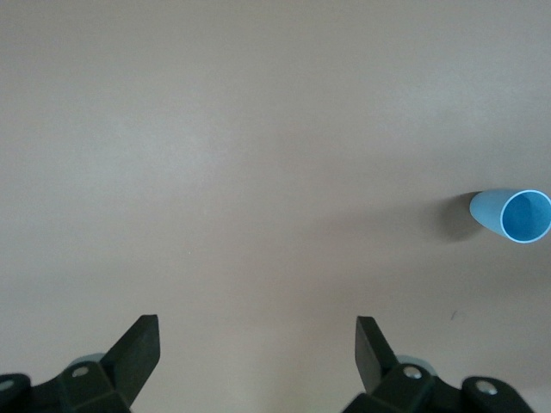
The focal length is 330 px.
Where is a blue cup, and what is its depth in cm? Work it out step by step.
Pixel: (517, 214)
Edges: (510, 189), (510, 238)
Apparent span = 238 - 189 = 49 px
Real span ≈ 7.4 cm
Distance = focal length * real span / apparent span = 330 * 7.4 / 49 = 49.8 cm
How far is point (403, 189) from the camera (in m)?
0.57
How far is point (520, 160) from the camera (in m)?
0.57
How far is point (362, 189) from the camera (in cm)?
57.5
